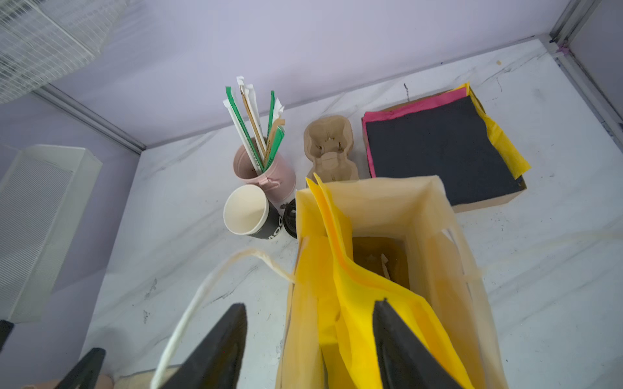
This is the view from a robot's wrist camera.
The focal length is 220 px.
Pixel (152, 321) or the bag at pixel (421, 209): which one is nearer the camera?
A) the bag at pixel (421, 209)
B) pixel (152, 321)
A
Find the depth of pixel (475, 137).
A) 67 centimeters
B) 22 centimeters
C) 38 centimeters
C
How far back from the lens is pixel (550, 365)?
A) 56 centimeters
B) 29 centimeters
B
